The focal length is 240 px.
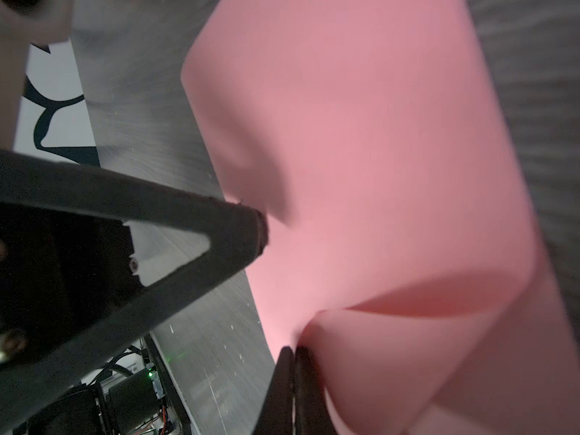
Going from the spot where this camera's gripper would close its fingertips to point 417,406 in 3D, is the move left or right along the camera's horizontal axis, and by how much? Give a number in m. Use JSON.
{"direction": "right", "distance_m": 0.030}

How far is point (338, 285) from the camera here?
0.073 metres

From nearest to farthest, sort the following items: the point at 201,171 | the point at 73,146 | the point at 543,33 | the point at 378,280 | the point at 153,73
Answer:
the point at 543,33 → the point at 378,280 → the point at 201,171 → the point at 153,73 → the point at 73,146

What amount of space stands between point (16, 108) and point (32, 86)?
52.0cm

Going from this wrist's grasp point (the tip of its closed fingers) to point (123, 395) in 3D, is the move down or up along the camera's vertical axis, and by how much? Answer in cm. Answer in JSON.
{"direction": "down", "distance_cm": 17.9}

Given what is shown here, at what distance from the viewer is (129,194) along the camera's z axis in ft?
0.207

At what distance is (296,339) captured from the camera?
9.6cm

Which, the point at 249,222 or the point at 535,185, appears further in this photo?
the point at 249,222

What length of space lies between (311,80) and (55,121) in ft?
1.988

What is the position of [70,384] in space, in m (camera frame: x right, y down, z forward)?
(-0.059, 0.042, 0.067)

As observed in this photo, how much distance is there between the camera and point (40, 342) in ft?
0.219

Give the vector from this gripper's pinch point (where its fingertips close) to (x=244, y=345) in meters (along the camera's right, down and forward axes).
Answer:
(-0.027, 0.015, 0.041)

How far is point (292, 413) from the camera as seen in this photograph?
0.070m

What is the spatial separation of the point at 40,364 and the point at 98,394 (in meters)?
0.378

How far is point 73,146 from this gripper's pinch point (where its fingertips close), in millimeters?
600

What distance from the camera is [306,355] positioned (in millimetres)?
85

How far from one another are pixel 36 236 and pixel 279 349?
9.0 centimetres

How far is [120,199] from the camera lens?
6.3cm

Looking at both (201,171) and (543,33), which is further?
(201,171)

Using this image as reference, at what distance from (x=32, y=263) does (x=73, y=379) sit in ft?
0.102

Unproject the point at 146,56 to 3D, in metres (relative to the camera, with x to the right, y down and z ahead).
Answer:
(-0.087, -0.092, 0.152)

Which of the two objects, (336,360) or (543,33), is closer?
(543,33)

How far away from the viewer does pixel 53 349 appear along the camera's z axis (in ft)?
0.216

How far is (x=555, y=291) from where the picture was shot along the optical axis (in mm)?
37

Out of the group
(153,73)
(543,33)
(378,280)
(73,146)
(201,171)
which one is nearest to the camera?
(543,33)

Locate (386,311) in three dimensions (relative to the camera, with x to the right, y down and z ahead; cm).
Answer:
(2.5, 2.3, 6.2)
